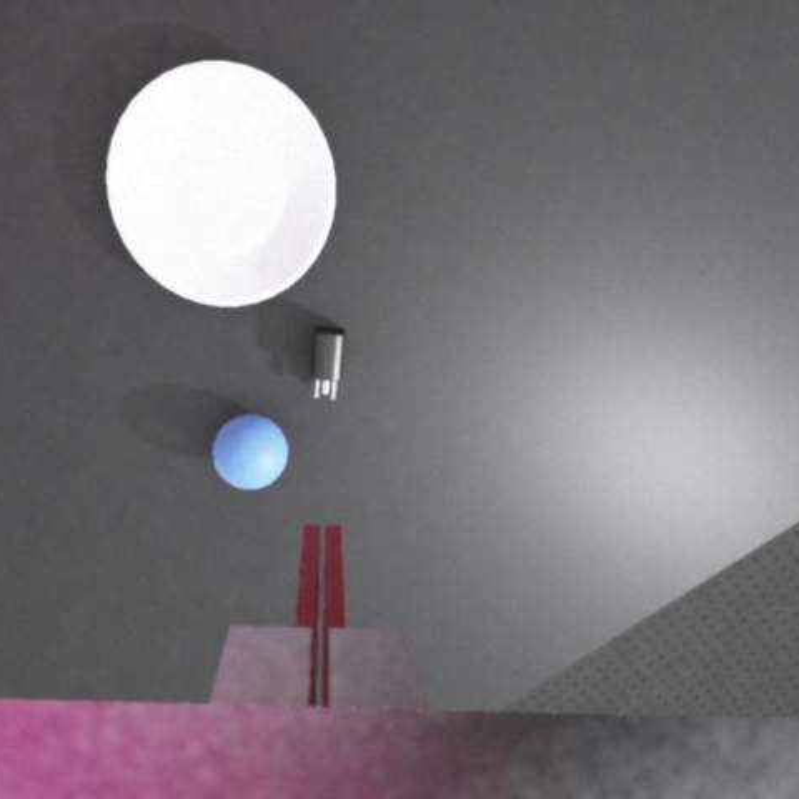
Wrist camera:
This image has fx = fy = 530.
From the jaws, how far left or right is the plate at <220, 183>? About 7.5 centimetres left.
Should the arm shift up or down, in the image from its camera, to be aimed at the plate at <220, 183>? Looks like up.
In the wrist camera, up or down from the end effector centerline, how far is the plug at <328, 355>? 0.1 centimetres up in the tool frame.
How far ahead along the tool axis is the plate at <220, 183> from the TCP? 28.5 centimetres ahead.
what in-plane offset gets the end effector aligned with the surface at <558, 55> in the wrist cam view Jog 15.4 centimetres right and 19.9 centimetres up.
